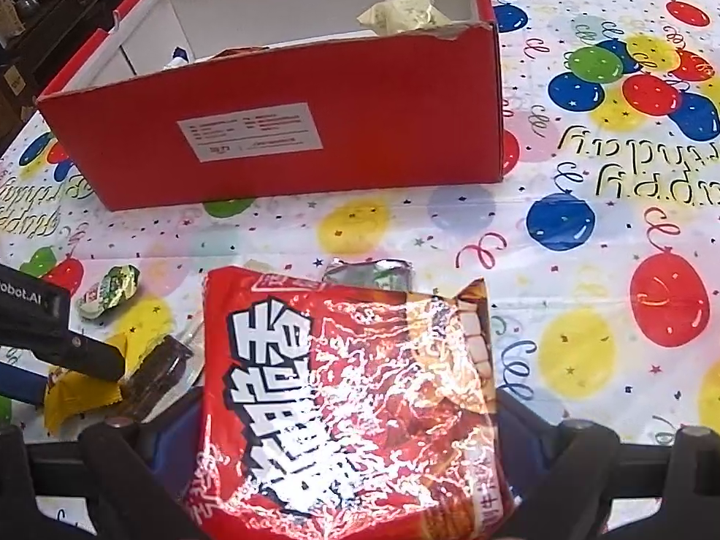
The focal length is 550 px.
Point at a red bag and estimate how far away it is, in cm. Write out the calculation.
Position in the image: (348, 427)
Opposite edges: (204, 411), (495, 428)
Size in the image = √((495 − 204)² + (428 − 411)²) = 291 px
Physical size ≈ 7.0 cm
Distance = focal length × physical size / size in the image = 550 × 7.0 / 291 = 13.2 cm
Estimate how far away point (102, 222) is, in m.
0.38
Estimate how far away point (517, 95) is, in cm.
35.8
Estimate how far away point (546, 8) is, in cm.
42.7
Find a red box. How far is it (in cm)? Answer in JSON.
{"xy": [361, 110], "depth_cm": 28.0}
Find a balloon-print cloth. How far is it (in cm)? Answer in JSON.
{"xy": [685, 249], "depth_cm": 25.2}
